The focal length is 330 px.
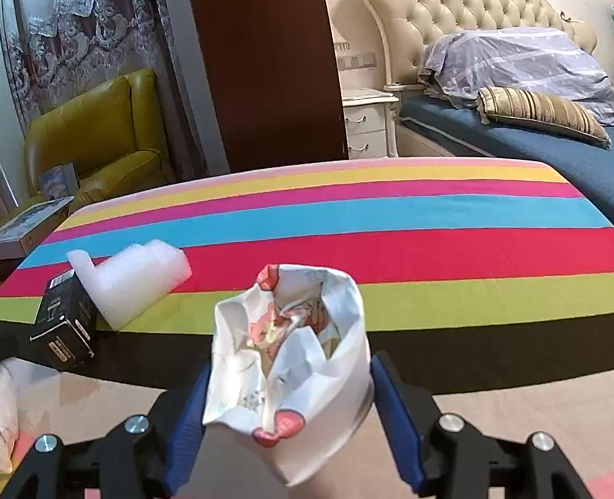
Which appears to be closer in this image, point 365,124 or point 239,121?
point 239,121

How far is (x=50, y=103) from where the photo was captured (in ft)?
4.454

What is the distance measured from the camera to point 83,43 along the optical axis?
1.239 metres

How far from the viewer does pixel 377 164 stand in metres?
0.398

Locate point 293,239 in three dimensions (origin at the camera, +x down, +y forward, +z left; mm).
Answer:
(-9, 281, 12)

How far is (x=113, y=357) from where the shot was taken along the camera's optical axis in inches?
7.66

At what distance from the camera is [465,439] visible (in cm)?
6.4

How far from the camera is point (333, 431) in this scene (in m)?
0.090

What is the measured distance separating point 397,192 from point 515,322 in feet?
0.626

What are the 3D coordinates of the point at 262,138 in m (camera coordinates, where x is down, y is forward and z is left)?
(-0.243, 0.687, 0.094)

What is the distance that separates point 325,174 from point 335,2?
5.406 feet

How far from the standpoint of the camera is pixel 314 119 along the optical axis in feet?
2.228

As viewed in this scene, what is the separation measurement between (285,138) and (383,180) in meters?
0.401

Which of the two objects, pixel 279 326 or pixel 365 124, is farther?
pixel 365 124

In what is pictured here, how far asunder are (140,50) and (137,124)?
47.6cm

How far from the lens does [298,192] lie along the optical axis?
1.181ft

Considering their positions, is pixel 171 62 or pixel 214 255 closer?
pixel 214 255

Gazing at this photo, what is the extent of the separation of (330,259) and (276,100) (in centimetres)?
52.0

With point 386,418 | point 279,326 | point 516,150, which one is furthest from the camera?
point 516,150

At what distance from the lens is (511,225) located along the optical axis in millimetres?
252

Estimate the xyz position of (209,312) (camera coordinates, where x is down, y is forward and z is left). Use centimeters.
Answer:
(4.4, 22.0, 6.8)

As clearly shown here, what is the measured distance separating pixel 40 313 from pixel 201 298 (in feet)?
0.442

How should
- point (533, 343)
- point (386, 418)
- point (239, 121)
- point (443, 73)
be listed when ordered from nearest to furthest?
point (386, 418), point (533, 343), point (239, 121), point (443, 73)
